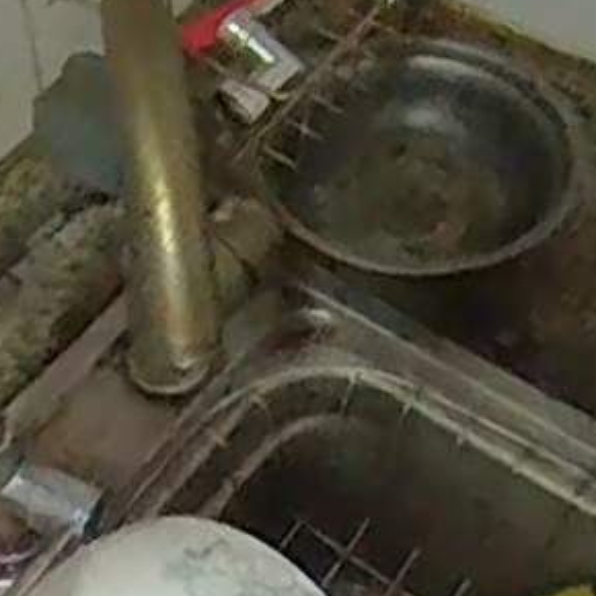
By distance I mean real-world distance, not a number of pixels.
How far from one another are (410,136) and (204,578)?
43.1 cm

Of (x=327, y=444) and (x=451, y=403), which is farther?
(x=327, y=444)

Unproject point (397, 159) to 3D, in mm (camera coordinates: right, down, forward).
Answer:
(61, -85, 744)

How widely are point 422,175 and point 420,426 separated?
171 millimetres

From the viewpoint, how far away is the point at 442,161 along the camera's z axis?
742 millimetres

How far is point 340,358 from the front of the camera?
25.72 inches

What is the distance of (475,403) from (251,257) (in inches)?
5.43

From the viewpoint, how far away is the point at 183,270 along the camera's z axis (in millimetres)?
347

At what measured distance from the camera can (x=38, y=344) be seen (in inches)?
26.14

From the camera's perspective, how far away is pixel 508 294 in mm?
673

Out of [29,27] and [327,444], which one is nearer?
[29,27]

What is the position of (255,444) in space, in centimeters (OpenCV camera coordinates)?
(-2.3, 7.7, 65.2)

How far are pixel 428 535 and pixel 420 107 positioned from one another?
25.0cm

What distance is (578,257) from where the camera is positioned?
27.63 inches

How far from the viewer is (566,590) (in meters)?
0.640

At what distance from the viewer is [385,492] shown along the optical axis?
706 mm

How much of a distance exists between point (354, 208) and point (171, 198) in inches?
15.92

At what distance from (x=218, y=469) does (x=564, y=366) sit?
18.8 centimetres

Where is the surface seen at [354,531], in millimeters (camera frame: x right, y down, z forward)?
(33, 137, 741)

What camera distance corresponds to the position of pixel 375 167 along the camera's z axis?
74.3 centimetres

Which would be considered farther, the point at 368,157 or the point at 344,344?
the point at 368,157
